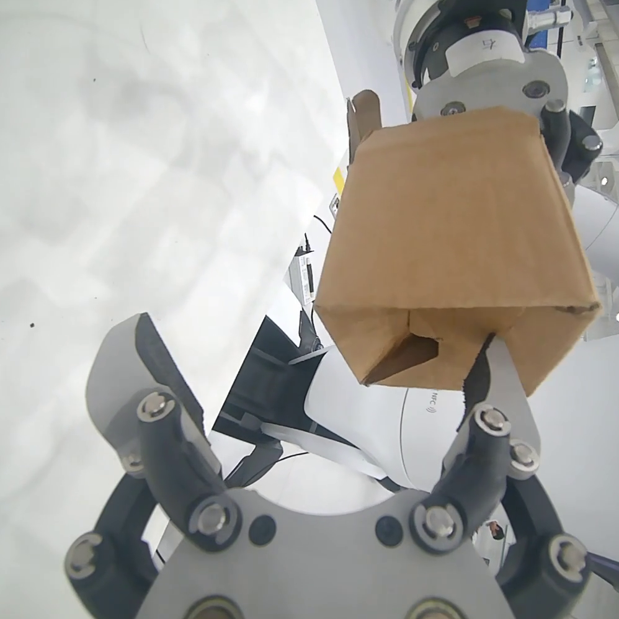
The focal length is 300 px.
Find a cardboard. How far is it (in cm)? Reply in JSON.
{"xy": [456, 240], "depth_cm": 9.4}
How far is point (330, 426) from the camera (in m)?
0.488
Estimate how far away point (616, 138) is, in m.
4.179
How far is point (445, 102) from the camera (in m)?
0.144
